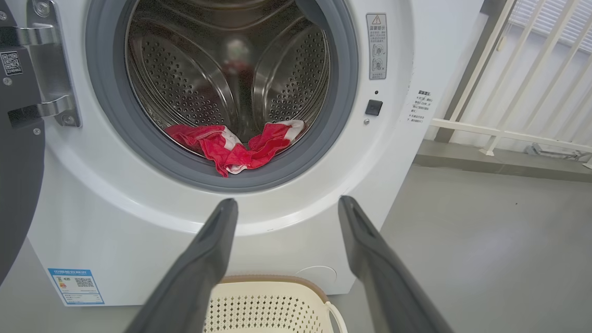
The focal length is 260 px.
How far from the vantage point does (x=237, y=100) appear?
1.977 feet

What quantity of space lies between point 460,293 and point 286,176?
0.66 metres

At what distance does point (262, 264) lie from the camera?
478 mm

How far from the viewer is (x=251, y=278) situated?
1.459ft

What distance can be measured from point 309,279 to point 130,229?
1.104 feet

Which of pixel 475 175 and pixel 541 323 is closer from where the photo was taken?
pixel 541 323

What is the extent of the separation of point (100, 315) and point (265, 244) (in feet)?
1.08

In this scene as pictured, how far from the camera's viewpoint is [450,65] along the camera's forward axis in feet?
1.04

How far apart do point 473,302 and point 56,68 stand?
3.210ft

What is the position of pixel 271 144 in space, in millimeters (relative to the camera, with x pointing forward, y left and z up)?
(450, 43, 37)

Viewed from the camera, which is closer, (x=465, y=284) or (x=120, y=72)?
(x=120, y=72)

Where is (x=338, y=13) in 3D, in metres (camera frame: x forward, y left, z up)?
(0.292, -0.047, 0.172)

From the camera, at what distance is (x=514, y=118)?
1.48 m

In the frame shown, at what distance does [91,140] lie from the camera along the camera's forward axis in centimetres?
31.8

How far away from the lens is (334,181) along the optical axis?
0.41m

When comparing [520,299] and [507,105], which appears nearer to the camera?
[520,299]

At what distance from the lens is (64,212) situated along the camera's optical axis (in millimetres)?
339

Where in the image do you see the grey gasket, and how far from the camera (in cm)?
(261,179), 39.8 cm
